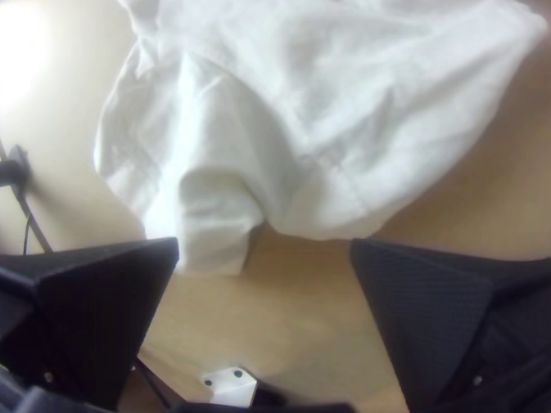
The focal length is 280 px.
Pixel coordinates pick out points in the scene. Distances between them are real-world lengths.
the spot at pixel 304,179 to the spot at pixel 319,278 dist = 81 mm
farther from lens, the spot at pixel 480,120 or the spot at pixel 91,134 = The spot at pixel 91,134
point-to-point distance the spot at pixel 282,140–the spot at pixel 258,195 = 30 mm
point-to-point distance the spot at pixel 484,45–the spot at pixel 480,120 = 41 mm
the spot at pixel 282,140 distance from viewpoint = 136 mm
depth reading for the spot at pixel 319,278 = 186 mm
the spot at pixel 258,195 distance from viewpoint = 142 mm
